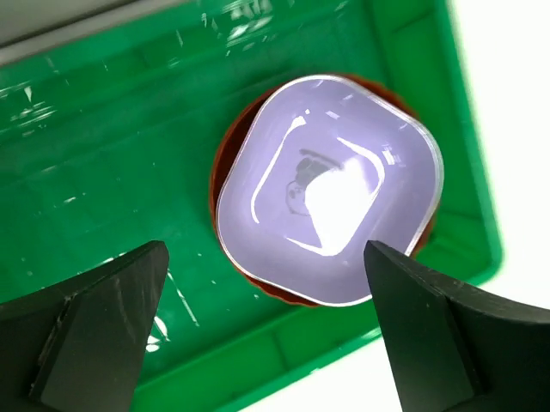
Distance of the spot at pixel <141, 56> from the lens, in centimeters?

20.7 cm

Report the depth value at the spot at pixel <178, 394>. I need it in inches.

9.9 in

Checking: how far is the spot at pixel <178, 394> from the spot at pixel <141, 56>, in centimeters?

23.9 cm

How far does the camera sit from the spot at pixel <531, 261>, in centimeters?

33.9 cm

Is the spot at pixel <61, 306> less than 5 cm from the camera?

no

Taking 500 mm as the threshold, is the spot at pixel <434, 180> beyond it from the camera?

no

